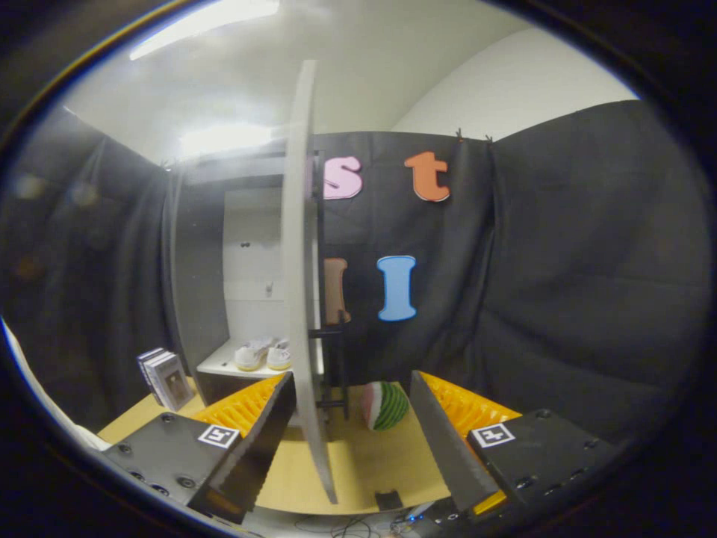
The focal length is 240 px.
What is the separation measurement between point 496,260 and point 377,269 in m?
0.479

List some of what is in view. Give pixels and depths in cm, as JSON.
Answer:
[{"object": "wooden floor board", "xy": [363, 456], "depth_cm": 49.7}, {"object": "shoe cabinet", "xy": [243, 284], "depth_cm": 78.3}, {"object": "white shelf", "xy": [222, 366], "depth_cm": 53.2}, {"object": "watermelon-patterned ball", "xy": [386, 405], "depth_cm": 68.9}]

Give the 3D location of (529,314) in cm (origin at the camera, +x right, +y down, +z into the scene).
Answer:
(59.2, 17.2, 68.3)

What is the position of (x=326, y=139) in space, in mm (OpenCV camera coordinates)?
(-138, -639, 908)

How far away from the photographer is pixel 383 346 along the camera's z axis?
963 millimetres

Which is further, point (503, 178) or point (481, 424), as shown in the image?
point (503, 178)

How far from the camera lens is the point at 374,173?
90.4cm

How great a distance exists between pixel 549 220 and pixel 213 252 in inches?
43.16

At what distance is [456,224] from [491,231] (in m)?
0.159

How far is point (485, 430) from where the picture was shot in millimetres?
63

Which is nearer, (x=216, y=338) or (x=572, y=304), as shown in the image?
(x=572, y=304)

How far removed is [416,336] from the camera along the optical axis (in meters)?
0.944

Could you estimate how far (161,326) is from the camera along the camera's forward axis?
34.48 inches

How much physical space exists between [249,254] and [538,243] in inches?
38.98

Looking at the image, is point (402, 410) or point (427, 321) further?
point (427, 321)

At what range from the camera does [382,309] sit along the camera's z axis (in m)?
0.950

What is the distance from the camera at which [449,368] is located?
982 mm

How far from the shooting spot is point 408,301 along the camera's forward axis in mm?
940
